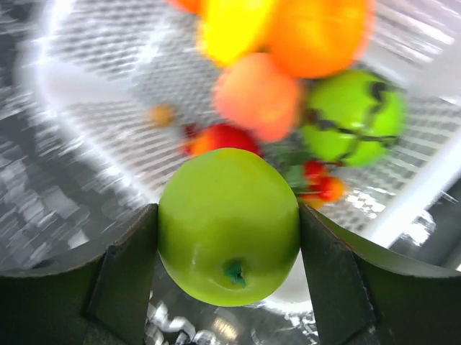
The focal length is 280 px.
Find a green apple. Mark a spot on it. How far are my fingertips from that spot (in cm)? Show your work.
Where the fingertips would meet: at (230, 212), depth: about 14.9 cm
Green apple: at (229, 226), depth: about 11.6 cm
Ahead = object depth - fingertip depth = 11.6 - 14.9 = -3.3 cm
Right of the fingertips: about 0.0 cm
Down from the fingertips: about 0.2 cm
Distance = sqrt(ahead^2 + right^2 + down^2) = sqrt((-3.3)^2 + 0.0^2 + 0.2^2) = 3.3 cm
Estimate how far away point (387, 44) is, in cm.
25.3
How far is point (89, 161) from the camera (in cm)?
40.1
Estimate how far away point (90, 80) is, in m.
0.301
